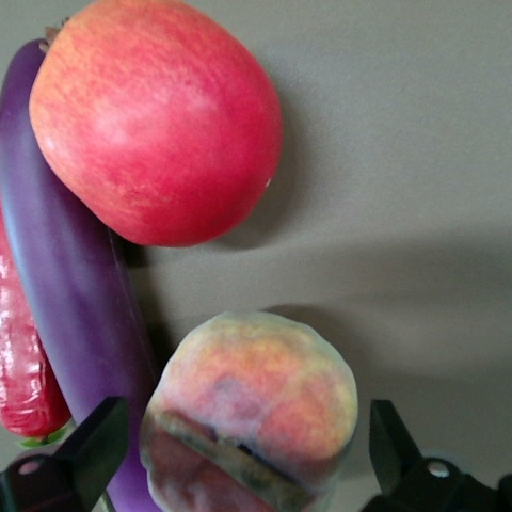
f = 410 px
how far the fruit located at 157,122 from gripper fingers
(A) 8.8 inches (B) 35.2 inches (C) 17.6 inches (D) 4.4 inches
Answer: (D)
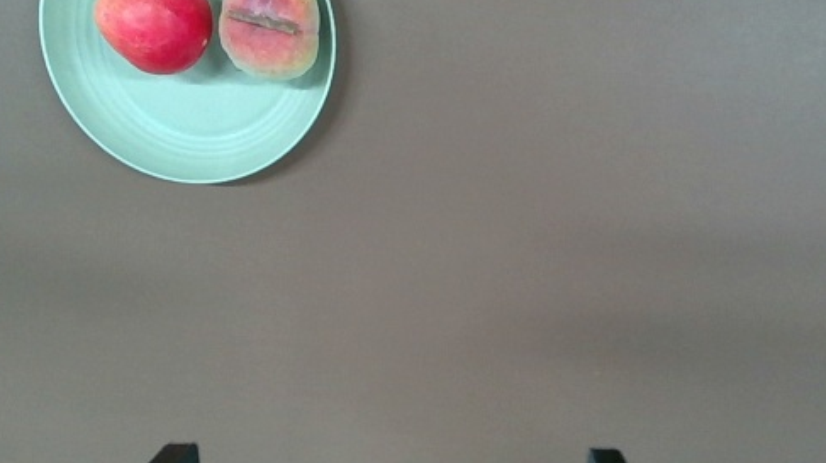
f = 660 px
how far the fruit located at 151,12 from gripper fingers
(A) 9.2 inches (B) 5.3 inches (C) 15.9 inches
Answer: (C)
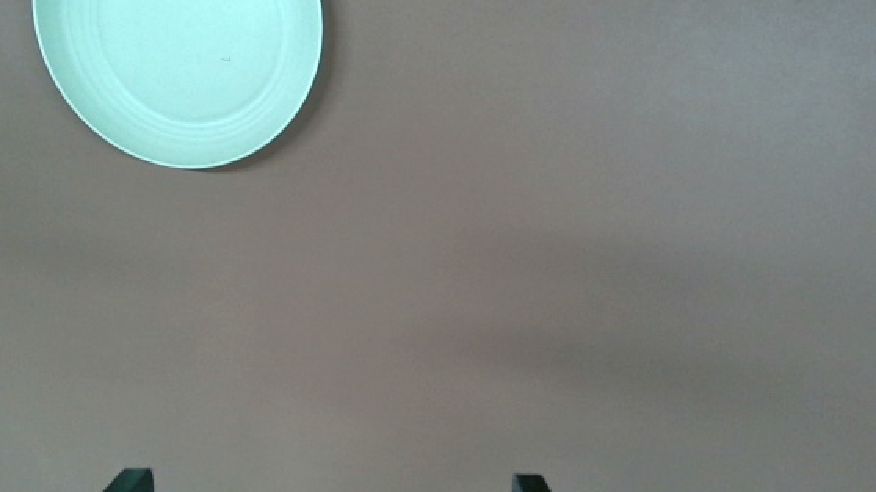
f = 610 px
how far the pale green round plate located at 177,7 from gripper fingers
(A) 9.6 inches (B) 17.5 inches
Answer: (B)
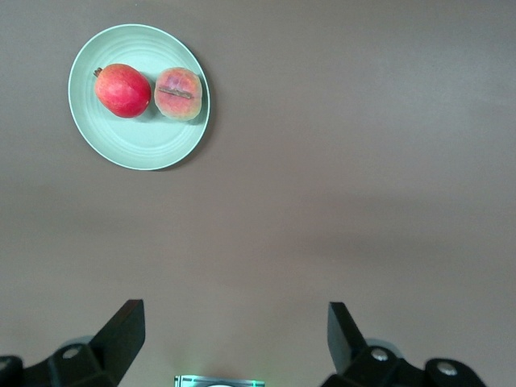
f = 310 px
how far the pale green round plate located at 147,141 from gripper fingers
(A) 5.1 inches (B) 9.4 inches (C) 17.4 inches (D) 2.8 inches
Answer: (C)
